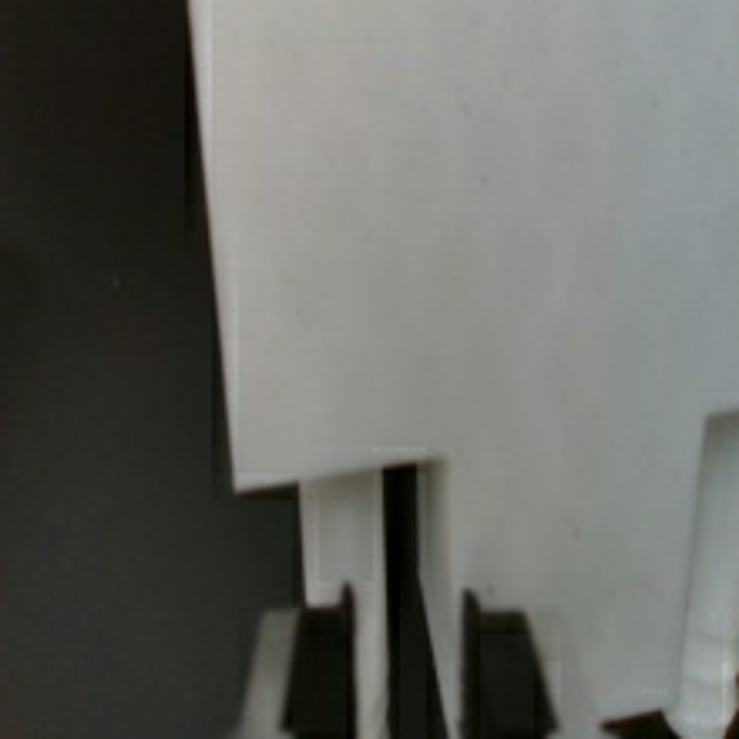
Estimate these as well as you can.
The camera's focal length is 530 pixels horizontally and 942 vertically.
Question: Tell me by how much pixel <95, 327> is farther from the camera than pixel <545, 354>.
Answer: 2.9 cm

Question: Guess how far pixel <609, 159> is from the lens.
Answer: 6.7 cm

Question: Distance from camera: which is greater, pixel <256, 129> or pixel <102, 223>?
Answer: pixel <102, 223>

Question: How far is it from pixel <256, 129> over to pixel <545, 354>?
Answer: 4.1 cm

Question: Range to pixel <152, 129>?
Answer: 9.5 cm

